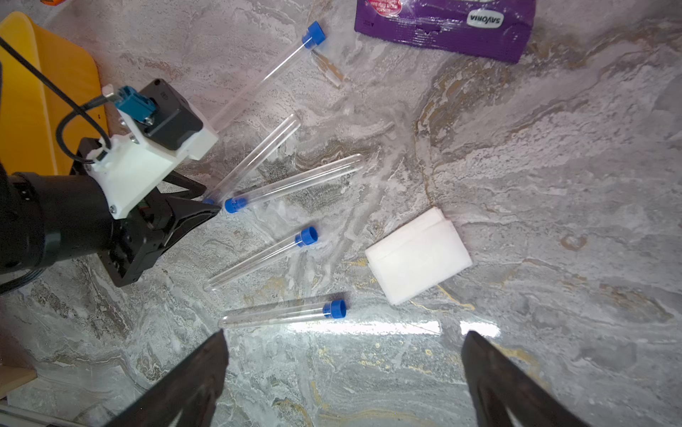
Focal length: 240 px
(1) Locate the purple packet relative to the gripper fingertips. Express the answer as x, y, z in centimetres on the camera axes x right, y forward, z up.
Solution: (8.2, 9.0, 18.0)
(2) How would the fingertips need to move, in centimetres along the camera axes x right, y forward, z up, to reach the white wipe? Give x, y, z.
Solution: (6.4, 10.9, 1.5)
